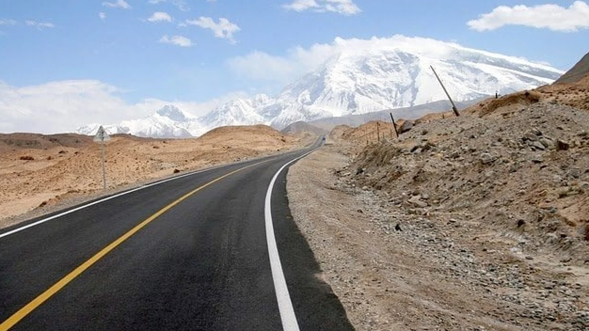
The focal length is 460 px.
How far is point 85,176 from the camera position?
33.8 meters

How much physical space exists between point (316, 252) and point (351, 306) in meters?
2.50

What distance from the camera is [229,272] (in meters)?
6.67

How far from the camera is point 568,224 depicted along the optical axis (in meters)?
8.21

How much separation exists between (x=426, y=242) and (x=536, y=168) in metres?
3.92

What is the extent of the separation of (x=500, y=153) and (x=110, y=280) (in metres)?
10.9

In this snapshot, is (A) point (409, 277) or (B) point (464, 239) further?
(B) point (464, 239)

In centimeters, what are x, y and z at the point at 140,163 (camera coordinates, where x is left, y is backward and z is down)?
(1351, -4059, -18)

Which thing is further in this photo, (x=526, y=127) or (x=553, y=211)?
(x=526, y=127)

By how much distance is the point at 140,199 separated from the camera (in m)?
14.9

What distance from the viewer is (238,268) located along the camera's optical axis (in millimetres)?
6856

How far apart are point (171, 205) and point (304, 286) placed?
26.4 feet

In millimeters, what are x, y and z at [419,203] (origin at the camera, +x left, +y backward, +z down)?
(-3482, -12882, 1056)

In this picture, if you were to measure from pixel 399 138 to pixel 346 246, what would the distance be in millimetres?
15029

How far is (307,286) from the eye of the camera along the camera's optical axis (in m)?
6.11

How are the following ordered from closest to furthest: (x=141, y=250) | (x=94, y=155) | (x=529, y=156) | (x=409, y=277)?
1. (x=409, y=277)
2. (x=141, y=250)
3. (x=529, y=156)
4. (x=94, y=155)

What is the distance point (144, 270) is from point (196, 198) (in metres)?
7.89

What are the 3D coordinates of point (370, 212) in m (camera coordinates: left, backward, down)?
(-2.11, -12.93, 1.32)

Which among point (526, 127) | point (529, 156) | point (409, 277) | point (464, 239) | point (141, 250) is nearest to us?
point (409, 277)

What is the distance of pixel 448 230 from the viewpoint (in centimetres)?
1016

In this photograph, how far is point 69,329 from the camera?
15.7ft

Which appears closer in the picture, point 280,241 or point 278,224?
point 280,241

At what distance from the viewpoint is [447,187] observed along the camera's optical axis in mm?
13217
